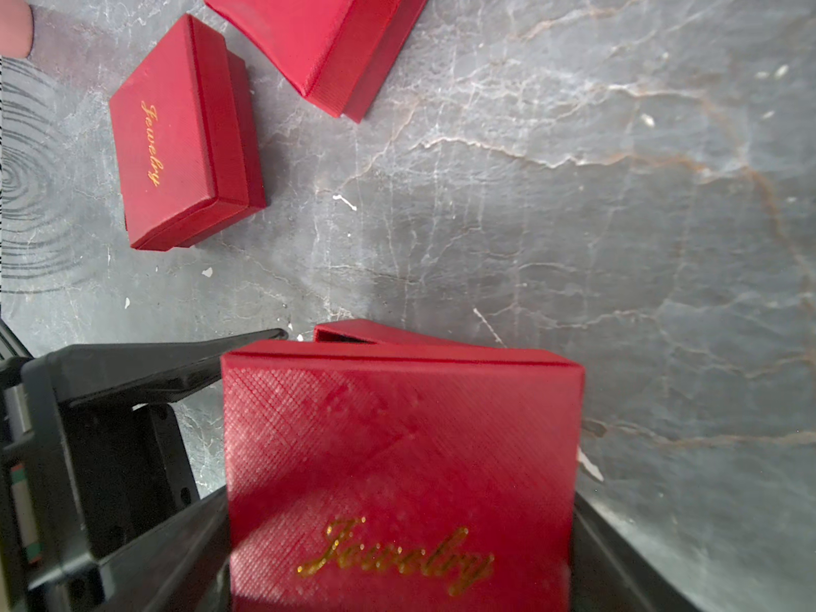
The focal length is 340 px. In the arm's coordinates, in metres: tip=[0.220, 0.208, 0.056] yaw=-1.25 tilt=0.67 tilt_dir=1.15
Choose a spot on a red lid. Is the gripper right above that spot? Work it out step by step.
Red lid: pixel (401, 451)
Going straight down, the gripper lands at: (395, 499)
Error right in the picture ≈ 0.010 m
Error up in the picture ≈ 0.021 m
Picture right, in the arm's axes = (cos(yaw), sin(yaw)) = (cos(-1.25), sin(-1.25)) = (0.315, -0.949)
Picture up, in the arm's axes = (-sin(yaw), cos(yaw)) = (0.949, 0.315)
Move = error right * picture right + error up * picture up = 0.010 * (0.315, -0.949) + 0.021 * (0.949, 0.315) = (0.023, -0.003) m
Target = tip + move = (0.220, 0.208) + (0.023, -0.003) = (0.243, 0.205) m
Length of the move = sqrt(0.023^2 + (-0.003)^2) = 0.023 m
Lined up (within 0.02 m)? 0.023 >= 0.02, so no
